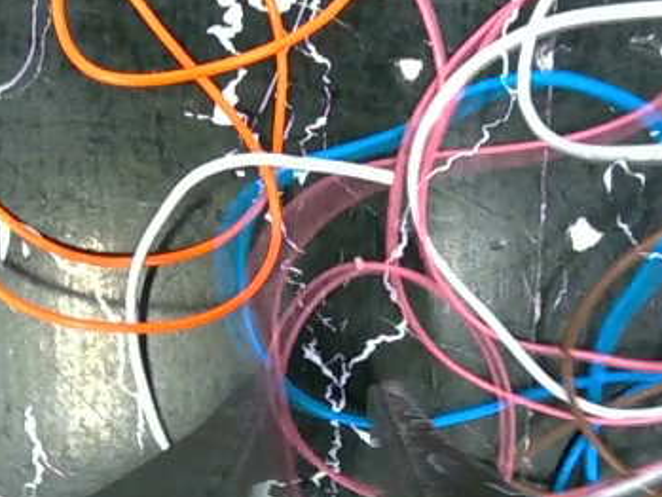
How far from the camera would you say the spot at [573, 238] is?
Depth: 6 in.
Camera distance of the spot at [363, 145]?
Looks like 6 in.
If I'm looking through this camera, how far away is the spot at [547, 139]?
6 in.
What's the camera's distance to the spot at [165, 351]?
That's 6 in.
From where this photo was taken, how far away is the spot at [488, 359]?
6 in.
